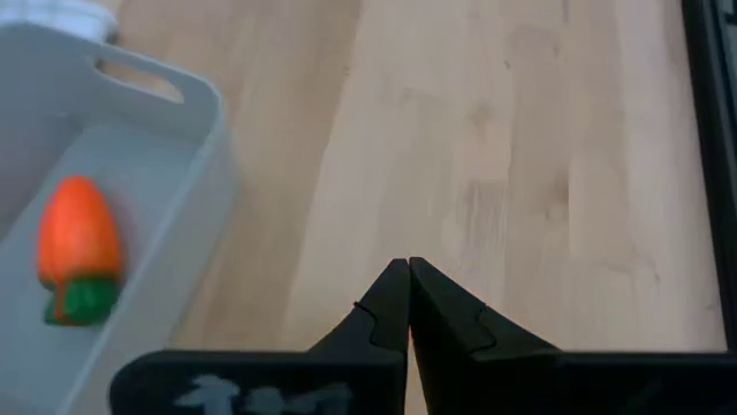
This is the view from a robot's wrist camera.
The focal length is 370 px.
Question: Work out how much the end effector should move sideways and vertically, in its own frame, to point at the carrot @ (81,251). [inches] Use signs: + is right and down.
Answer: (-6.6, 1.5)

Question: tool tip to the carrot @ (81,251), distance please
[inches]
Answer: 7.6

